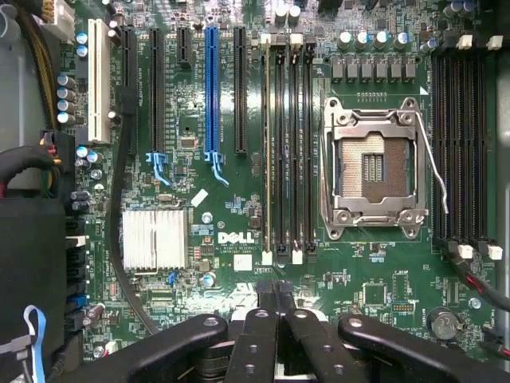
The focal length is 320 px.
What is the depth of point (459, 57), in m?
0.223
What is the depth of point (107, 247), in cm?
23.2
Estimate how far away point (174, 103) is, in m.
0.231
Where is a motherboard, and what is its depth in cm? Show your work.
Pixel: (298, 155)
Opposite edges: (77, 180), (494, 178)
Size in the image = √((494 - 77)² + (180 - 178)²) = 417 px
Actual size ≈ 30.8 cm
Depth = focal length × actual size / size in the image = 320 × 30.8 / 417 = 23.6 cm
